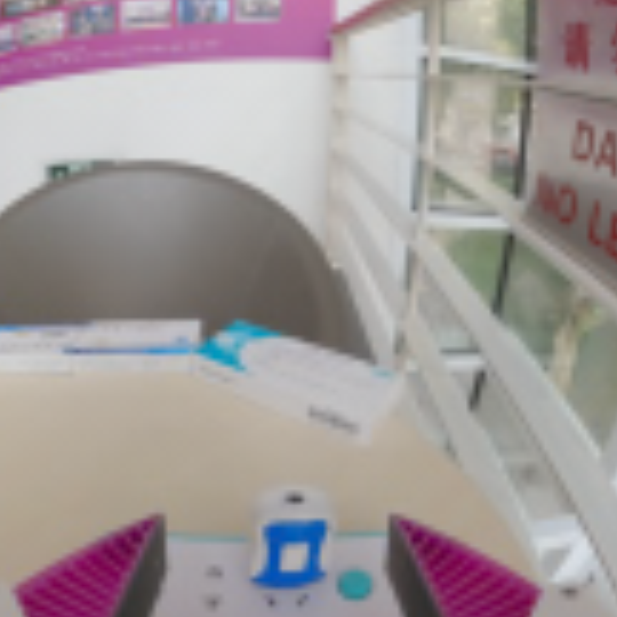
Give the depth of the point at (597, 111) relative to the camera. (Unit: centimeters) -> about 36.2 centimetres
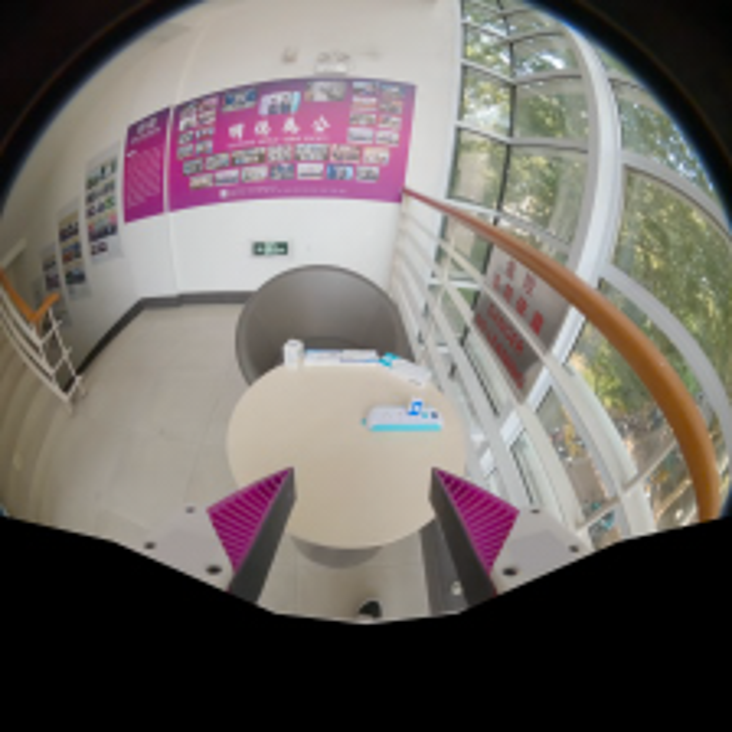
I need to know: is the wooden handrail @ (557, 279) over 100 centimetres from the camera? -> no
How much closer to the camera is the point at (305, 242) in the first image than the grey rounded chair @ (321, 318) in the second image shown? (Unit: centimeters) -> 45.9 centimetres
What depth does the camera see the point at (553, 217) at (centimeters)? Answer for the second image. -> about 151.8 centimetres
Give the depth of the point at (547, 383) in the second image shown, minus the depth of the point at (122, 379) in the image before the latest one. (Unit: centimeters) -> 130.2 centimetres
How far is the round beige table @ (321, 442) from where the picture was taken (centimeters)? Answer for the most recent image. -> about 65.0 centimetres
